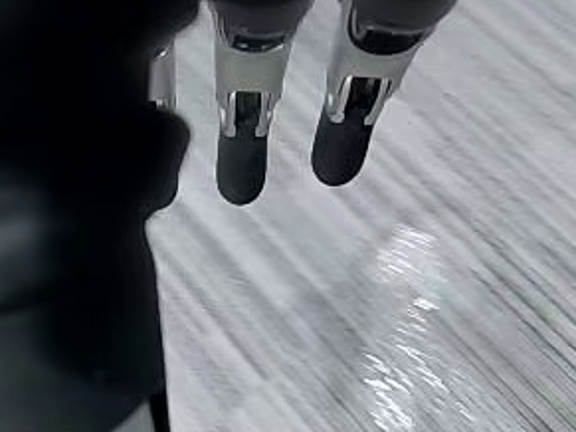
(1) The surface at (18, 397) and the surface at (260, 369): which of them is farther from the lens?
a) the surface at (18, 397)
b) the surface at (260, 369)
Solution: b)
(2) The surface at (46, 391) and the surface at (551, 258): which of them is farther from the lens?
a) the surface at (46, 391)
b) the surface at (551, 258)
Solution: b)
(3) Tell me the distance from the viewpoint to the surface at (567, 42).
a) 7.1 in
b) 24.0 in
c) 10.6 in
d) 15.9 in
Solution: b)
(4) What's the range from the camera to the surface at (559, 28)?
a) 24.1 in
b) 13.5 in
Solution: a)
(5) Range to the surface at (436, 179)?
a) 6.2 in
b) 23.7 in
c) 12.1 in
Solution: b)
